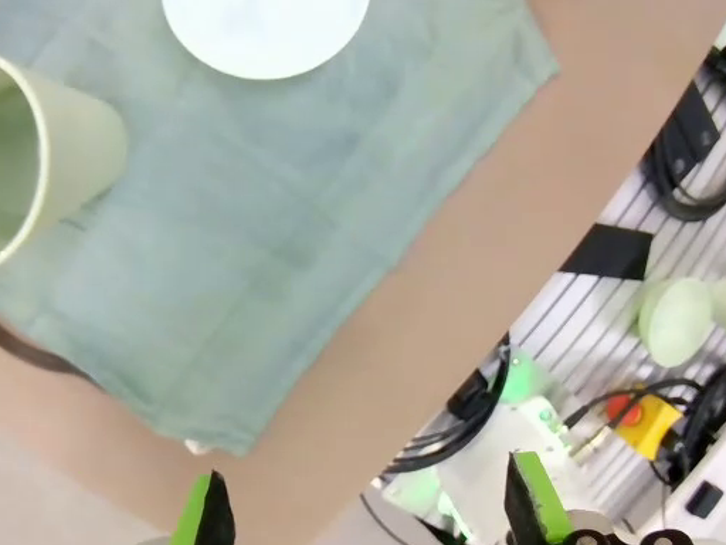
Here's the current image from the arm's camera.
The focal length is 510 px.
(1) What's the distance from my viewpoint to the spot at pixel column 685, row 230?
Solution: Approx. 58cm.
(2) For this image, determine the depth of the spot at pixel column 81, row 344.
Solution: Approx. 32cm.
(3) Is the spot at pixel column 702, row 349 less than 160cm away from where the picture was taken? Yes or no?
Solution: Yes.
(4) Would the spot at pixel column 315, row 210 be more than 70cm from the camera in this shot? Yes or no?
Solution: No.
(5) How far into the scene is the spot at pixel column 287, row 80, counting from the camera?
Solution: Approx. 31cm.
